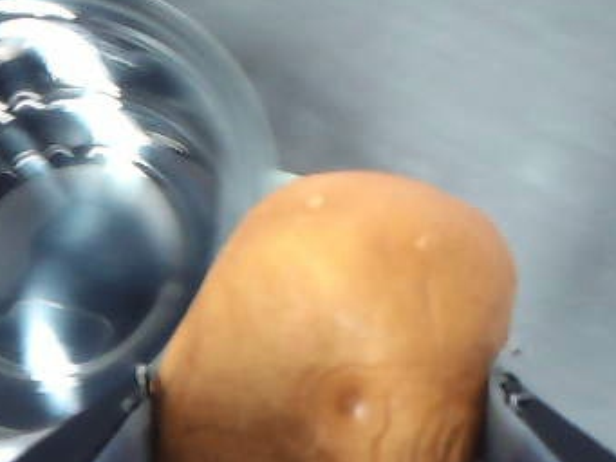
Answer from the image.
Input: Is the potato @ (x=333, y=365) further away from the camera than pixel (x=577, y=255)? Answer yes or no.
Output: No
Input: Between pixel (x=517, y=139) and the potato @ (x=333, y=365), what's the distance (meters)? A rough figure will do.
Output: My estimate is 0.42 m.
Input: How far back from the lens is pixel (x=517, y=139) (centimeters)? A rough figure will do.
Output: I'd estimate 50 cm.
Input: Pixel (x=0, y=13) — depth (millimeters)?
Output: 384 mm from the camera.
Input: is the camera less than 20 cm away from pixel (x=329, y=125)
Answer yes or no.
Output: No
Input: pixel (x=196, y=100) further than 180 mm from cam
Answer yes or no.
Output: Yes
